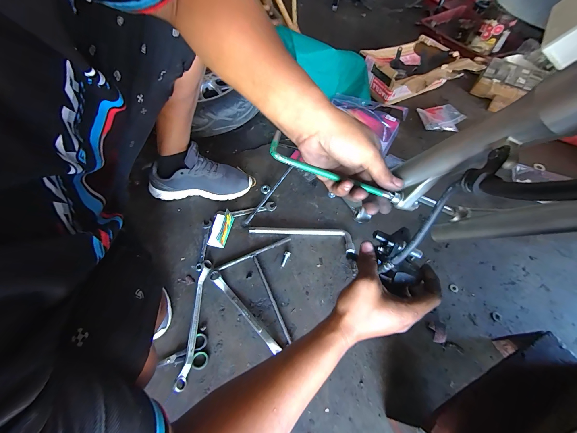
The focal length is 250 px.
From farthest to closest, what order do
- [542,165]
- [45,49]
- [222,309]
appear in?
[542,165] > [222,309] > [45,49]

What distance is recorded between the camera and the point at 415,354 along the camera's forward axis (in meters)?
0.50

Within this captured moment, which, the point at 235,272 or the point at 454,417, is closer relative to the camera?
the point at 454,417

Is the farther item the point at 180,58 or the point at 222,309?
the point at 222,309

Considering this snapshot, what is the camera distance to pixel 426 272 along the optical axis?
0.31m

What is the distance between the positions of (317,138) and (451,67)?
88.9 cm

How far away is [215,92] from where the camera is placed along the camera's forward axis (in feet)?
2.83

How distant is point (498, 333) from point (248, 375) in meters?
0.54

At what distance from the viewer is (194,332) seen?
496 millimetres

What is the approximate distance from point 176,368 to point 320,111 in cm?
51.3

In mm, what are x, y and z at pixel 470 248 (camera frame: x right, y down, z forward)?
(452, 78, 614)

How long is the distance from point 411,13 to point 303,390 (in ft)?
5.46

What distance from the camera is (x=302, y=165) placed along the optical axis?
11.49 inches

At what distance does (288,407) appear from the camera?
252mm

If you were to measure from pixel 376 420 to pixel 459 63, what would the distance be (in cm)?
106.1

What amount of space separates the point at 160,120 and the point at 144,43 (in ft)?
0.59

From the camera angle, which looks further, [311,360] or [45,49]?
[311,360]

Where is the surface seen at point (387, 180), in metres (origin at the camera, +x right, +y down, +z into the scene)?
(0.113, -0.041, 0.282)

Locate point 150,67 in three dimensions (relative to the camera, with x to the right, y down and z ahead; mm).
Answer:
(-224, -240, 400)

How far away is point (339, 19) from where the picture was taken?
4.473ft

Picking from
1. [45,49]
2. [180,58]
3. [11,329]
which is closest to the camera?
[11,329]

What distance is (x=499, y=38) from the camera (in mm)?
1027

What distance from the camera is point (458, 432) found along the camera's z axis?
0.33 m
